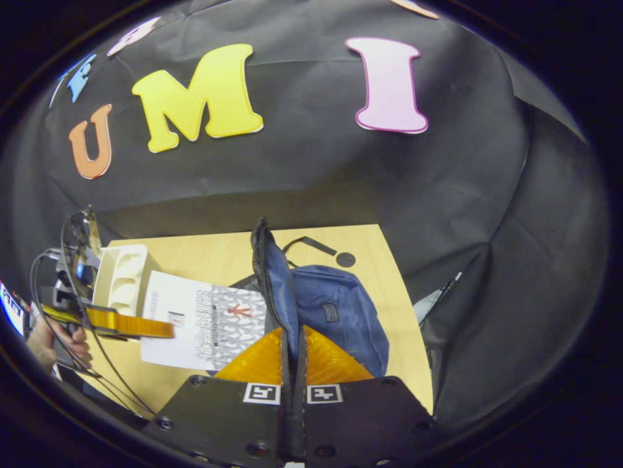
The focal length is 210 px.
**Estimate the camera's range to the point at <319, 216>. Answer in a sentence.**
The point at <319, 216> has a depth from the camera of 71.1 centimeters.

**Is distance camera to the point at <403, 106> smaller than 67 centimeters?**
yes

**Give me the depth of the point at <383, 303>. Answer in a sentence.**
Looking through the camera, the point at <383, 303> is about 51.0 centimeters away.

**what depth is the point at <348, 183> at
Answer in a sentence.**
Measured from the camera, the point at <348, 183> is 60.8 centimeters away.

